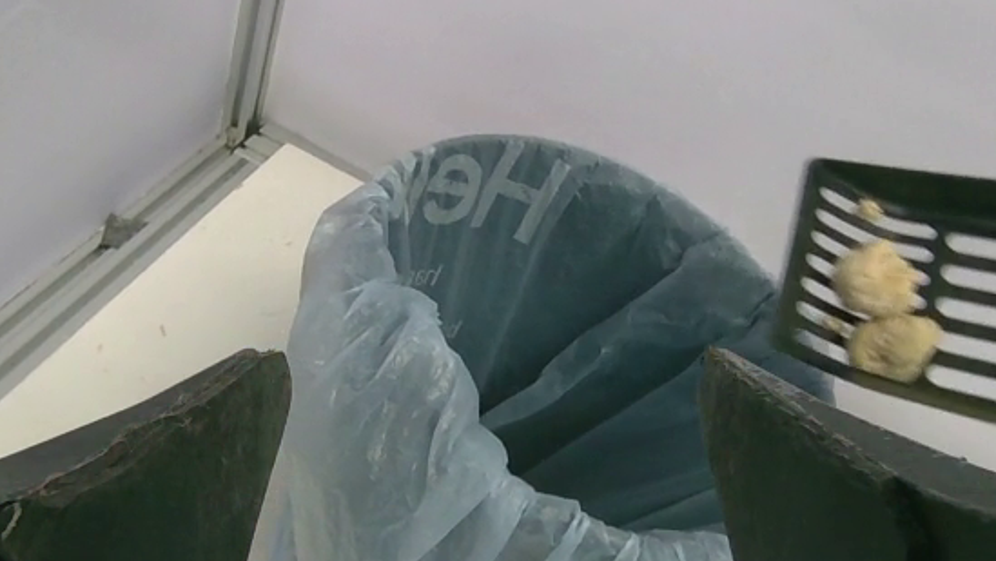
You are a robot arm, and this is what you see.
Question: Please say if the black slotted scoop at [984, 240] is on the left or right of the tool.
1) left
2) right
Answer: 2) right

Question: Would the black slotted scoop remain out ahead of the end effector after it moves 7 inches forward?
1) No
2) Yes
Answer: 1) No

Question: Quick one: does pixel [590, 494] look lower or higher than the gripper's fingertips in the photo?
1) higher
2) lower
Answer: 2) lower

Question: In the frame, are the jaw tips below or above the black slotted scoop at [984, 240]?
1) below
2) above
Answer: 1) below

